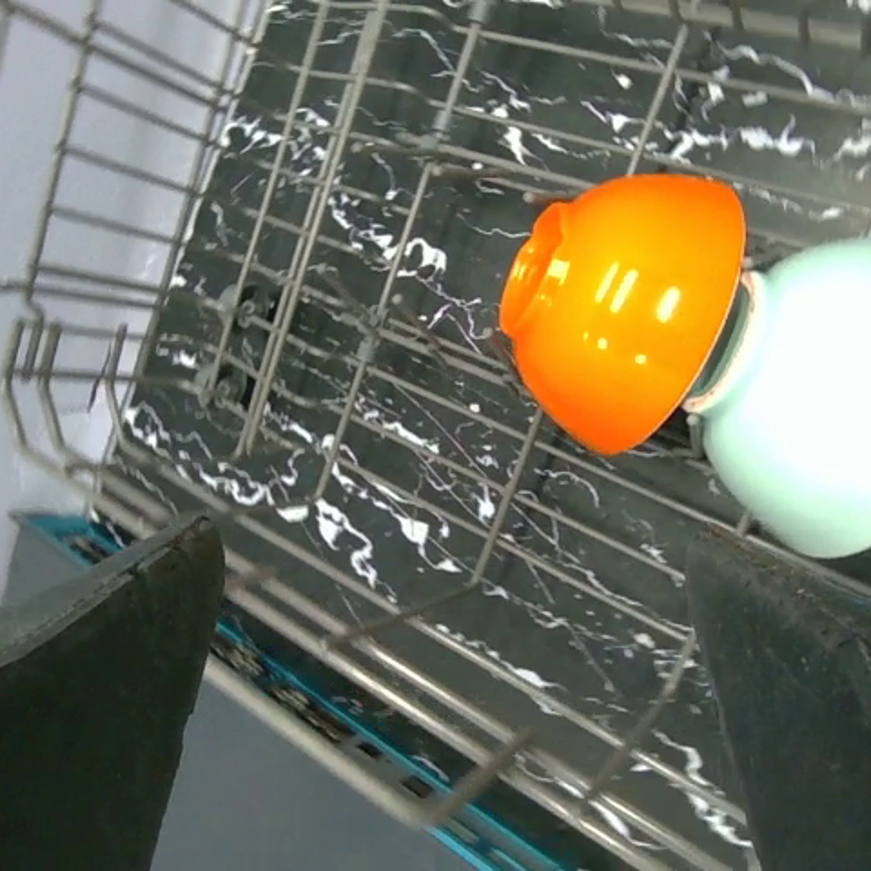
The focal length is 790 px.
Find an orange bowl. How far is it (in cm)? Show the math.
Location: (626, 311)
Endpoints: (552, 419), (683, 176)
Size in the image = √((683 − 552)² + (419 − 176)²) = 276 px
Actual size ≈ 10.1 cm
Depth = focal length × actual size ÷ size in the image = 790 × 10.1 ÷ 276 = 28.9 cm
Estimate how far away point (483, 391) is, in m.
0.441
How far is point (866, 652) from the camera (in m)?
0.085
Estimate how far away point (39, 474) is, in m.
0.565
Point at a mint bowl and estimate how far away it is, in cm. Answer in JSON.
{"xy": [853, 391], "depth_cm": 23.8}
